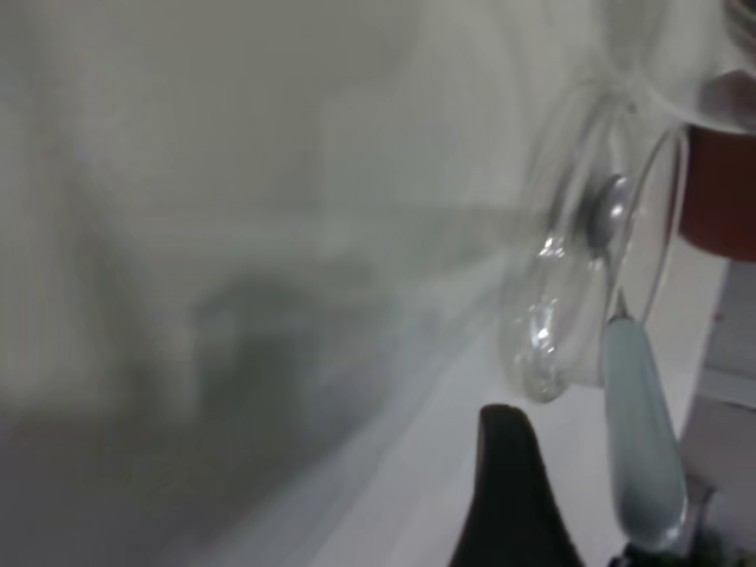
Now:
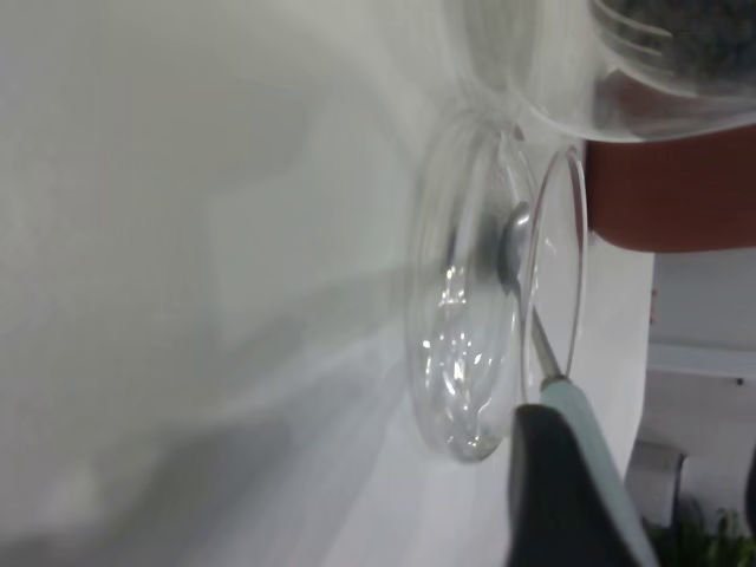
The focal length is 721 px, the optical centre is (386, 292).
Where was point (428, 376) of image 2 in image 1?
[516, 316]
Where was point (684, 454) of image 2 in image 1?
[713, 488]
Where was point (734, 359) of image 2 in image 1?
out of view
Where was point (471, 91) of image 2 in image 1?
[598, 64]
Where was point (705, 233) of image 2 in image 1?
out of view
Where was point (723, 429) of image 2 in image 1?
out of view
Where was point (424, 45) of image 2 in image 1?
[568, 13]
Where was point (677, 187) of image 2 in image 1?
out of view
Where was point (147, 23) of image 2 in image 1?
out of view
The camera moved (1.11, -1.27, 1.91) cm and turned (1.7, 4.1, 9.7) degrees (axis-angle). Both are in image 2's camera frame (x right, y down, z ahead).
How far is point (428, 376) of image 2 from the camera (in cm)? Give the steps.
Match in image 1: (516, 316)
Lens distortion: small
With the camera's turn undone = (516, 316) rotated by (-1.7, -4.1, -9.7) degrees = (468, 319)
Parallax in y = 319 - 376 = -57 px
Pixels from centre = 319 - 292 = 27 px
Depth = (focal length × move down - pixels from centre × move ahead) / parallax = (721 × (-1.27) - 27 × 1.91) / (-57) = (-915.67 - 51.57) / (-57) = -967.24 / (-57) = 17.0 cm
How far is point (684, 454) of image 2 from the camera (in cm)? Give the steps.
Match in image 1: (713, 488)
Lens distortion: small
With the camera's turn undone = (713, 488) rotated by (-1.7, -4.1, -9.7) degrees = (684, 452)
Parallax in y = 452 - 454 = -2 px, too small to triangulate
Depth ≈ 562.5 cm
